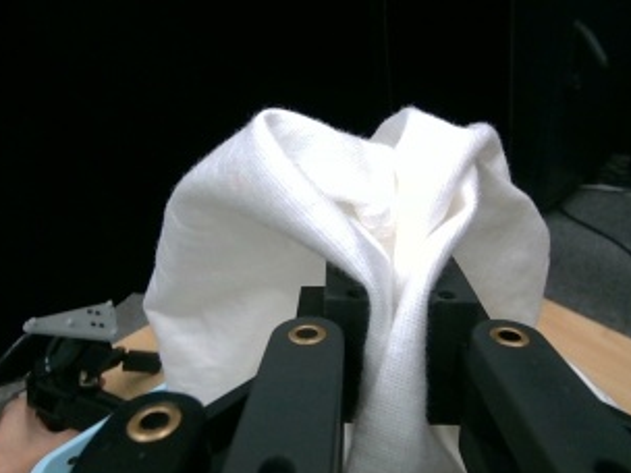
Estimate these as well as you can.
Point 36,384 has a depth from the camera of 0.38m.
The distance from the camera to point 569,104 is 1.36m.
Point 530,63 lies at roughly 1.26m from the camera.
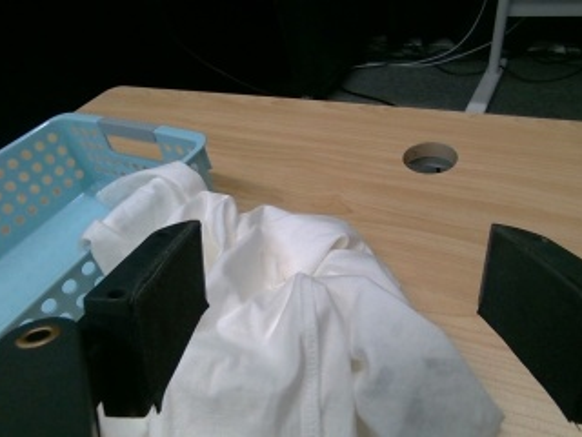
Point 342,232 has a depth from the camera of 0.26m.
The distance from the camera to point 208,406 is 0.18m.
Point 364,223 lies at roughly 0.33m from the camera.
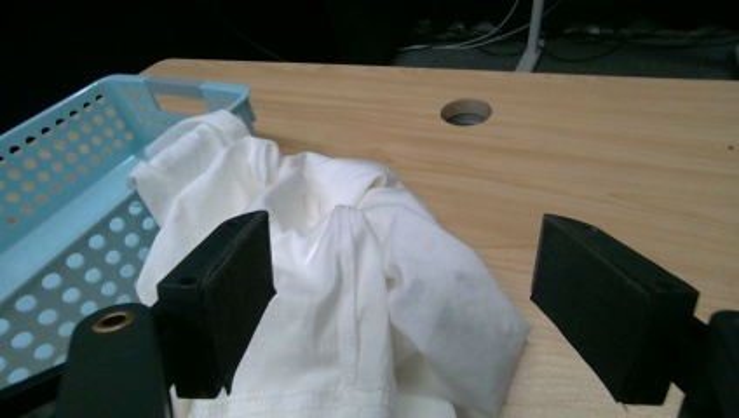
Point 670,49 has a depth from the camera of 1.56m.
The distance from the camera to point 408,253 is 0.20m.
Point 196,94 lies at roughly 0.34m from the camera.
